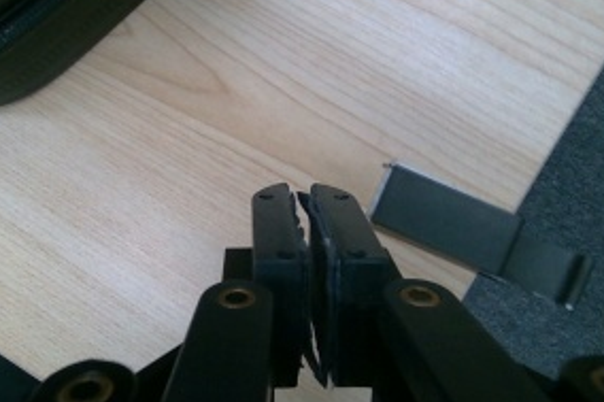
The dark metal bracket measures 2 cm across.
In this image, the depth of the dark metal bracket is roughly 15 cm.
The distance between the lens and the shoe sole is 13 cm.
